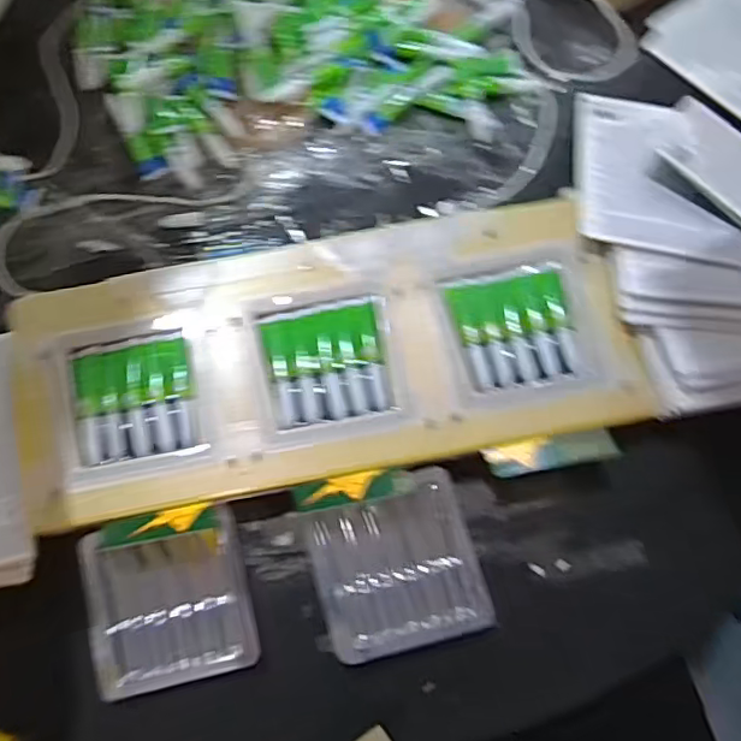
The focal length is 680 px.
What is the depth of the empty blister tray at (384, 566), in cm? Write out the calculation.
Endpoints: (373, 479), (419, 649)
Real size ≈ 11.7 cm
Size in pixels = √((419 - 373)² + (649 - 479)²) = 176 px
Depth = focal length × real size / size in pixels = 680 × 11.7 / 176 = 45.2 cm
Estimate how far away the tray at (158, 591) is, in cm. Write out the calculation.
Endpoints: (145, 515), (180, 685)
Real size ≈ 11.5 cm
Size in pixels = √((180 - 145)² + (685 - 515)²) = 174 px
Depth = focal length × real size / size in pixels = 680 × 11.5 / 174 = 44.9 cm
